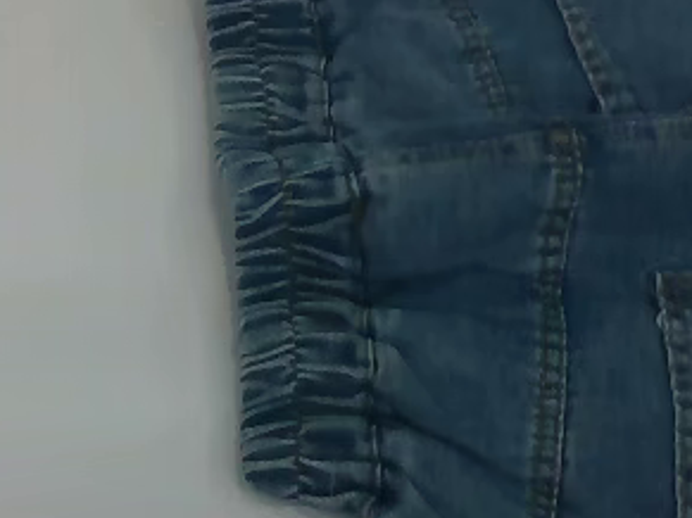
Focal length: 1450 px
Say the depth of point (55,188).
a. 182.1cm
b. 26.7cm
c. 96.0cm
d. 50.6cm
d
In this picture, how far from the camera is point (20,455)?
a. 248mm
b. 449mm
b
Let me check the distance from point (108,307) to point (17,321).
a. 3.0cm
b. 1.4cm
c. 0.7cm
a
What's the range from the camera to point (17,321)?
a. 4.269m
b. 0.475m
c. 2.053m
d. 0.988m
b
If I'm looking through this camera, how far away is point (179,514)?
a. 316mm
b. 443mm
b
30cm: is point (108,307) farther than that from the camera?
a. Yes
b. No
a
